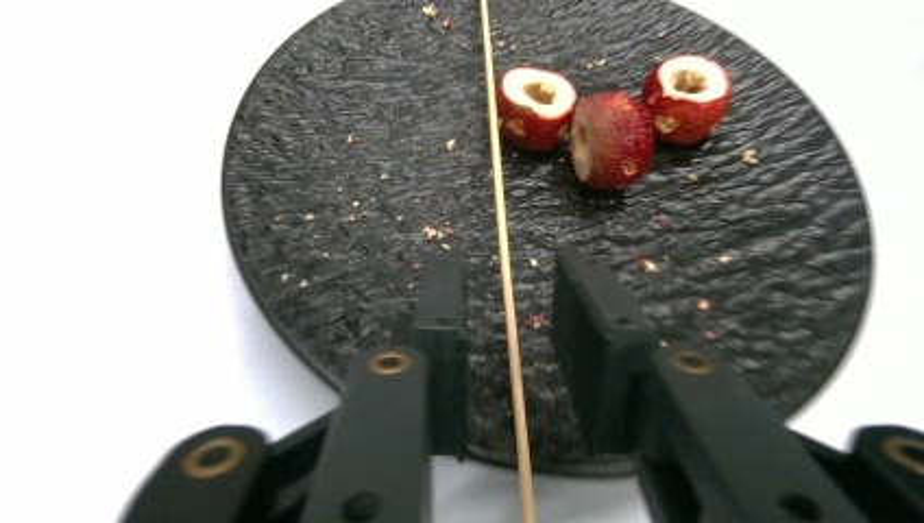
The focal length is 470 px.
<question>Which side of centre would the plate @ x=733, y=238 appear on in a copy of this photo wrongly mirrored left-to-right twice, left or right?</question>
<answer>Right.</answer>
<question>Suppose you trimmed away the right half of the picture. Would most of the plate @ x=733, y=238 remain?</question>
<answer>No.</answer>
